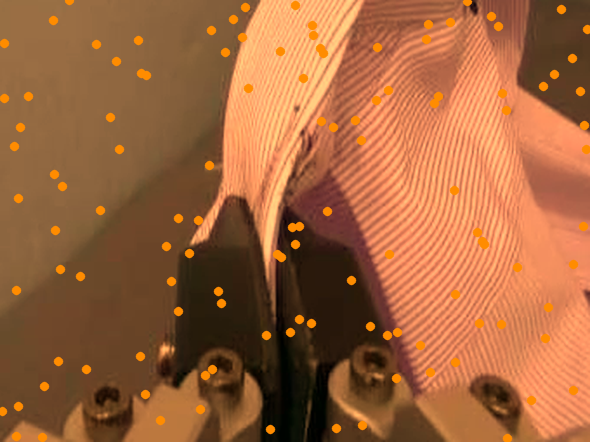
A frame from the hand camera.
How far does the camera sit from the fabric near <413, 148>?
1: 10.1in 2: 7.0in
2
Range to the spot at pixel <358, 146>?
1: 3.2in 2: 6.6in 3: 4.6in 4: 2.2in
2
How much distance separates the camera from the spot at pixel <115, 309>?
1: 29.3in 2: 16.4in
2
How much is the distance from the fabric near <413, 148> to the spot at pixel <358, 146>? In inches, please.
0.8in
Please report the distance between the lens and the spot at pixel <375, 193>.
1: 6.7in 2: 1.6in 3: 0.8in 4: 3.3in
1
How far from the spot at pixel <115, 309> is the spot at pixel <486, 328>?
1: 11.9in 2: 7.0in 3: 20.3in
1
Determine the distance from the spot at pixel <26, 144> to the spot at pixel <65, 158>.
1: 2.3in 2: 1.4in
2
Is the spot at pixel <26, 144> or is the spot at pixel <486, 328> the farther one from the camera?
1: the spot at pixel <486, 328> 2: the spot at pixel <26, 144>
2
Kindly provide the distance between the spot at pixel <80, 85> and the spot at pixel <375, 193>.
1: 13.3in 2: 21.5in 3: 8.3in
1
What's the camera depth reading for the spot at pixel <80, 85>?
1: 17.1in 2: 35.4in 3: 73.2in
1
